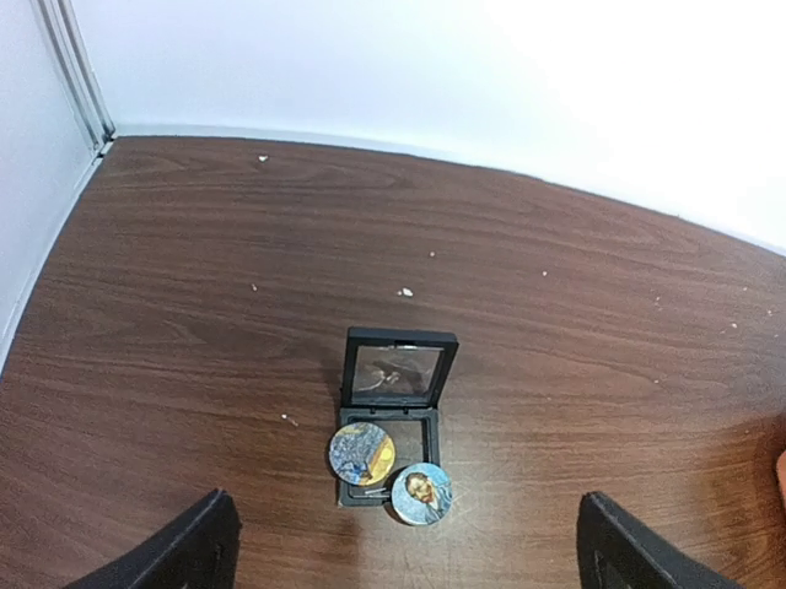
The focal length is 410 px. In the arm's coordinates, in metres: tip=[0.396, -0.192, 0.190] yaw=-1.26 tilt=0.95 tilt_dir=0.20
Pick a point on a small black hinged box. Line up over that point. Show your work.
Small black hinged box: at (397, 368)
Going straight down, the gripper lands at: (363, 519)
Gap right in the picture ≈ 0.016 m
Gap up in the picture ≈ 0.096 m
Picture right, in the arm's axes = (cos(yaw), sin(yaw)) = (cos(-1.26), sin(-1.26)) = (0.306, -0.952)
Picture up, in the arm's axes = (-sin(yaw), cos(yaw)) = (0.952, 0.306)
Move = gap right × picture right + gap up × picture up = 0.016 × (0.306, -0.952) + 0.096 × (0.952, 0.306) = (0.096, 0.014) m
New position = tip + move = (0.396, -0.192) + (0.096, 0.014) = (0.492, -0.178) m
Length of the move = √(0.096² + 0.014²) = 0.097 m
Lined up before the move (within 0.02 m)? 0.097 ≥ 0.02, so no
